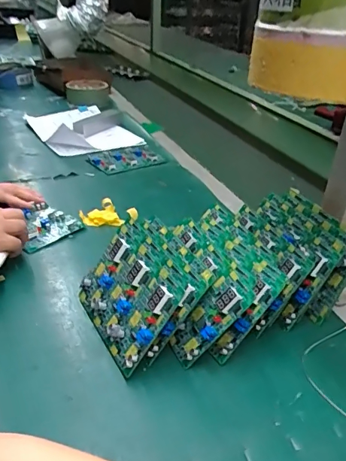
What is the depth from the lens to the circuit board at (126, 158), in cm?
89.7
